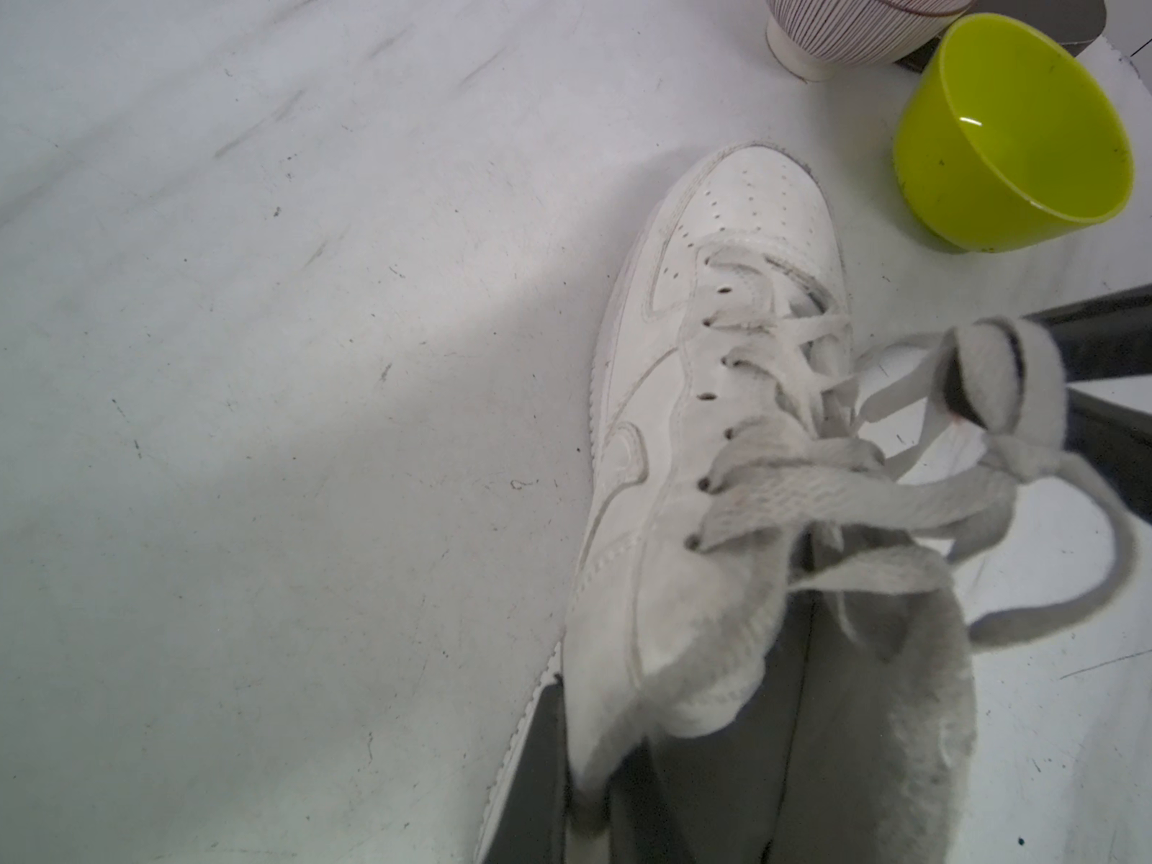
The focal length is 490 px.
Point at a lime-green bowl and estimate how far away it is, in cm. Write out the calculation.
Location: (1009, 151)
Endpoints: (894, 163), (1105, 96)
Size in pixels = sqrt((1105 - 894)^2 + (163 - 96)^2) = 221 px
Real size ≈ 11.1 cm
Distance from the camera = focal length * real size / size in pixels = 490 * 11.1 / 221 = 24.6 cm
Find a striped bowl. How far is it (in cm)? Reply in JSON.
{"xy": [822, 34], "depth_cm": 23.6}
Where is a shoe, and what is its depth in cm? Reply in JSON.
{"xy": [750, 505], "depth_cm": 7.1}
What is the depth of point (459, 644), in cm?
15.7
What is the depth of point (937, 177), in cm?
23.2
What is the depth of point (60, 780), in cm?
12.7
